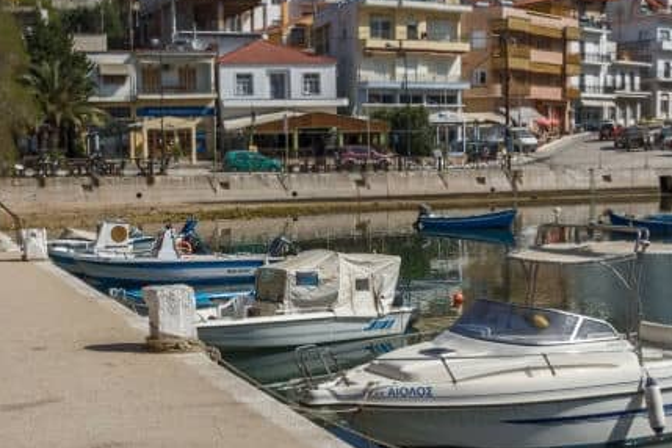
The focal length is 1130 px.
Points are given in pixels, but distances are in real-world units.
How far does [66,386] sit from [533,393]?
607cm

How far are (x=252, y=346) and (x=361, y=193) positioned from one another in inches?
1711

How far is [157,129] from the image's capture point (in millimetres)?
73668

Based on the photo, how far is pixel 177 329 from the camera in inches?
574

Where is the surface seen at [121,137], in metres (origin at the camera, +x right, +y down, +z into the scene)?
(-14.04, -5.67, 73.67)

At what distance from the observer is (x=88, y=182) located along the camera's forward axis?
5822 centimetres

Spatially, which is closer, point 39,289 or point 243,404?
point 243,404

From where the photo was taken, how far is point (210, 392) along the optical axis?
11.7 metres

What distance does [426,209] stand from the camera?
187ft

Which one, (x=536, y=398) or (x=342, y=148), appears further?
(x=342, y=148)

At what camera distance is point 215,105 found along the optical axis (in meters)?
73.9

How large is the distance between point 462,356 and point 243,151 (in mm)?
55852

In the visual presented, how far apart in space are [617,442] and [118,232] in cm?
2046

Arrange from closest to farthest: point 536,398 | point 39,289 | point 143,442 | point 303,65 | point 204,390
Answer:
point 143,442 < point 204,390 < point 536,398 < point 39,289 < point 303,65

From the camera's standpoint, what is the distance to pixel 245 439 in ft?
32.0

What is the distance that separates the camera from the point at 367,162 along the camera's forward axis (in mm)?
67359

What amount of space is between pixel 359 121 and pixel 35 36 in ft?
66.4

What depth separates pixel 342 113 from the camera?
246 feet

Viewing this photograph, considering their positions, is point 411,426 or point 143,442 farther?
point 411,426

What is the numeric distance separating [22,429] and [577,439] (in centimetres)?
781

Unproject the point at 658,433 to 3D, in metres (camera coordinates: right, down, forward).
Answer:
(4.16, 2.70, 14.74)

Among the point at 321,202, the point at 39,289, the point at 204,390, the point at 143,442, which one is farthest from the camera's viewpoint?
the point at 321,202

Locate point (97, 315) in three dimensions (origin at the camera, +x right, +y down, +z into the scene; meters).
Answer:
(-3.66, 1.41, 17.23)
